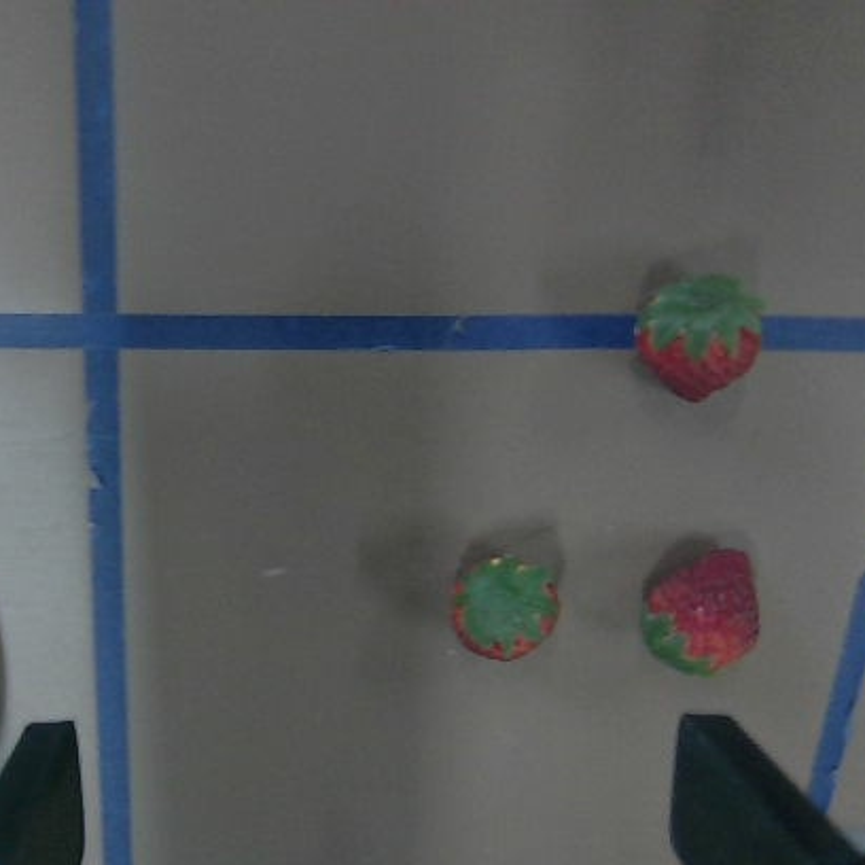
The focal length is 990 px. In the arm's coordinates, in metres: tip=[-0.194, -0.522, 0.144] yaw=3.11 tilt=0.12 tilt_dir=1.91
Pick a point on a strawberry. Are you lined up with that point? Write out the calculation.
Strawberry: pixel (698, 333)
Where the gripper would land: (329, 487)
Offset right in the picture ~ 0.095 m
Offset up in the picture ~ 0.047 m
Picture right, in the arm's axes = (cos(yaw), sin(yaw)) = (cos(3.11), sin(3.11)) = (-1.000, 0.032)
Picture up, in the arm's axes = (-sin(yaw), cos(yaw)) = (-0.032, -1.000)
Move = offset right * picture right + offset up * picture up = 0.095 * (-1.000, 0.032) + 0.047 * (-0.032, -1.000) = (-0.097, -0.044) m
Goal = tip + move = (-0.194, -0.522) + (-0.097, -0.044) = (-0.291, -0.566) m
Length of the move = sqrt((-0.097)**2 + (-0.044)**2) = 0.107 m
Lined up (within 0.02 m)? 0.107 >= 0.02, so no
